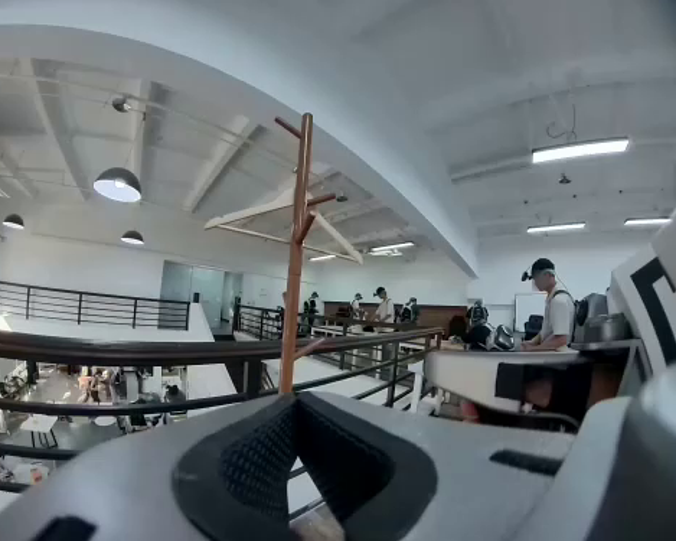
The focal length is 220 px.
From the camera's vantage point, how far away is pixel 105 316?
3.362 meters

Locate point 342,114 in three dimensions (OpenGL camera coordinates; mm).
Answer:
(68, 1080, -1370)

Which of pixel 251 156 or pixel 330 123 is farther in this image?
pixel 251 156

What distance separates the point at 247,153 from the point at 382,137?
2.658 m

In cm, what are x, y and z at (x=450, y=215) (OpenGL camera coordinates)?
(180.7, 87.5, -339.8)

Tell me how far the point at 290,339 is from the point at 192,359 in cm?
44.5

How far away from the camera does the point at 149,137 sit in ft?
7.890

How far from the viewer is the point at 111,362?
0.412 metres

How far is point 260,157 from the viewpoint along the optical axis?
137.88 inches

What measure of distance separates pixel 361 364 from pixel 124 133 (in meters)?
5.530

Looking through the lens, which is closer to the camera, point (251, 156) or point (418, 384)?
point (418, 384)

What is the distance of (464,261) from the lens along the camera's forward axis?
4.119 meters

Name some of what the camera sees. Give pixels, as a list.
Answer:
- pole (293, 266)

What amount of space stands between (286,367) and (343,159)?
144.6 cm

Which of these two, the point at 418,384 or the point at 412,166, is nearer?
the point at 418,384

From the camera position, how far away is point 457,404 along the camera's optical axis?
2.606 meters

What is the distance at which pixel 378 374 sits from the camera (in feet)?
11.350

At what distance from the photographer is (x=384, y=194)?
194.0cm
